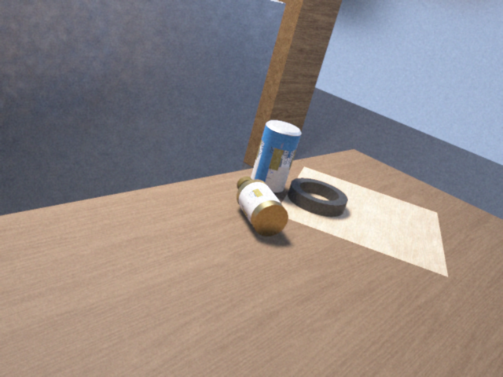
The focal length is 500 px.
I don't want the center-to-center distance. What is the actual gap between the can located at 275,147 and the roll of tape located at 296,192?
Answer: approx. 9 mm
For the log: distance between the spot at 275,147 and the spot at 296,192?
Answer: approx. 91 mm
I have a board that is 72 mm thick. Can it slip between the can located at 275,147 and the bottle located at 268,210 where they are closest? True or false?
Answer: false
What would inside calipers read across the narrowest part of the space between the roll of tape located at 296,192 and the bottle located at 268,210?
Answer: approx. 80 mm
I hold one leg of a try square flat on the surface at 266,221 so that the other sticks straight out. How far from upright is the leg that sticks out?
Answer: approx. 90°
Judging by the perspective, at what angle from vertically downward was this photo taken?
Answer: approx. 67°
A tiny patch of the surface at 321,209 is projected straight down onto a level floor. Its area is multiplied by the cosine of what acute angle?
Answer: approx. 90°
